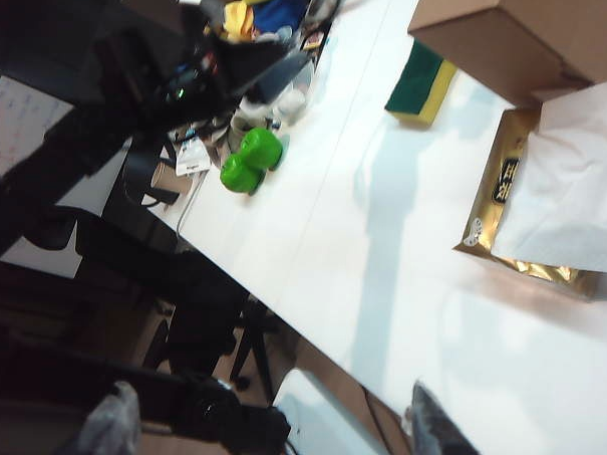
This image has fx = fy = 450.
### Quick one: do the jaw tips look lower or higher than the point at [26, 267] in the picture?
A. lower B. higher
A

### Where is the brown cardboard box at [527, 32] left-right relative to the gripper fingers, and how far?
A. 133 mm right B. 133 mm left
A

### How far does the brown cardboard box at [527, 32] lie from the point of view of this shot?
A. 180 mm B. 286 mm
B

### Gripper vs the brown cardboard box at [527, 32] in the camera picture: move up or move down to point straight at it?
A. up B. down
A

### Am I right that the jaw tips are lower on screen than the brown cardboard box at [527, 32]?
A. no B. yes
B

